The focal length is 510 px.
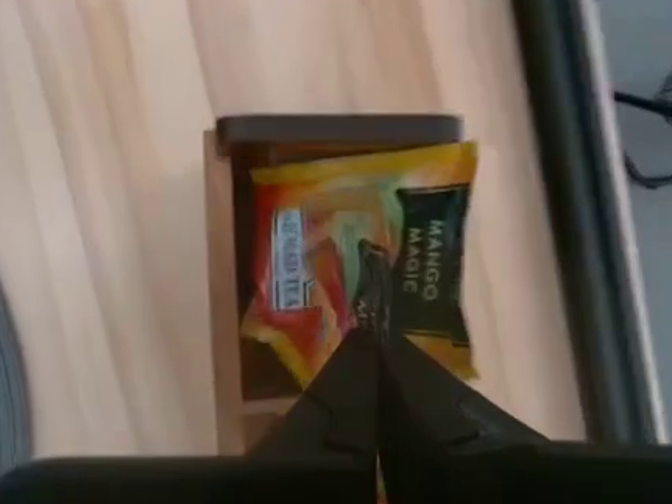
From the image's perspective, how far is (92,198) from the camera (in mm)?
184

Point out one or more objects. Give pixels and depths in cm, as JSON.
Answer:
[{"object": "orange tea sachet", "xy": [351, 237], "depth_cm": 14.5}]

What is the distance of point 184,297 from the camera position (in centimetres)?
19.1

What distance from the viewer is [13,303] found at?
0.585 feet

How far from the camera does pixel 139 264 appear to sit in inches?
7.38

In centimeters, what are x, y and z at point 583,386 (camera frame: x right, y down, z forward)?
(10.9, 5.9, 22.2)

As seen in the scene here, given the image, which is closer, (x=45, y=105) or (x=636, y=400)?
(x=45, y=105)

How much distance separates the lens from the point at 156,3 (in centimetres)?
18.9

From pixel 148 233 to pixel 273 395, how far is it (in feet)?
0.269

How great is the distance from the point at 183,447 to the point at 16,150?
126 mm

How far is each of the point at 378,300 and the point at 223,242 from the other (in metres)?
0.048

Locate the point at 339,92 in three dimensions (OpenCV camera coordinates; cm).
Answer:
(0.1, -6.4, 20.3)

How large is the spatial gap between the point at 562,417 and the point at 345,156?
0.157m

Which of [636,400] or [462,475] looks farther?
[636,400]

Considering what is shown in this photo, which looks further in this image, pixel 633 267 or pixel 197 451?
pixel 633 267

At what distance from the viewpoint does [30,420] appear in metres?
0.179

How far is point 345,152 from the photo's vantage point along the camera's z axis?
0.145 m

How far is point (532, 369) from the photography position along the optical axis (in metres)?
0.219
